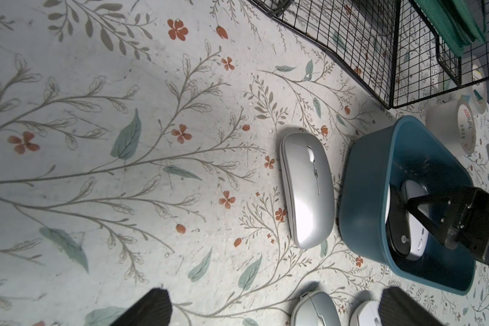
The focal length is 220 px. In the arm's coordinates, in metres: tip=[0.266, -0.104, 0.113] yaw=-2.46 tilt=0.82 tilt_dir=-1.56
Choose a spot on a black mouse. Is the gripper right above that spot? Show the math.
Black mouse: pixel (399, 227)
Spot straight below the gripper: (201, 255)
Offset right in the image: about 0.239 m
Offset up in the image: about 0.010 m
Image right, in the arm's axes = (cos(yaw), sin(yaw)) = (cos(-2.46), sin(-2.46)) = (-0.777, -0.630)
Image up, in the arm's axes = (-sin(yaw), cos(yaw)) = (0.630, -0.777)
Move = offset right * image right + offset up * image up = 0.239 * (-0.777, -0.630) + 0.010 * (0.630, -0.777) = (-0.179, -0.158) m
Target = tip + move = (0.266, -0.104) + (-0.179, -0.158) = (0.087, -0.262) m
Distance to move = sqrt((-0.179)^2 + (-0.158)^2) = 0.239 m
Lined up (within 0.02 m)? 0.239 >= 0.02, so no
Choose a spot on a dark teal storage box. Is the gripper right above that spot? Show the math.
Dark teal storage box: pixel (361, 194)
Spot straight below the gripper: (201, 255)
Offset right in the image: about 0.155 m
Offset up in the image: about 0.047 m
Image right, in the arm's axes = (cos(yaw), sin(yaw)) = (cos(-2.46), sin(-2.46)) = (-0.777, -0.630)
Image up, in the arm's axes = (-sin(yaw), cos(yaw)) = (0.630, -0.777)
Move = offset right * image right + offset up * image up = 0.155 * (-0.777, -0.630) + 0.047 * (0.630, -0.777) = (-0.091, -0.134) m
Target = tip + move = (0.266, -0.104) + (-0.091, -0.134) = (0.175, -0.238) m
Distance to move = sqrt((-0.091)^2 + (-0.134)^2) = 0.162 m
Lined up (within 0.02 m)? 0.162 >= 0.02, so no
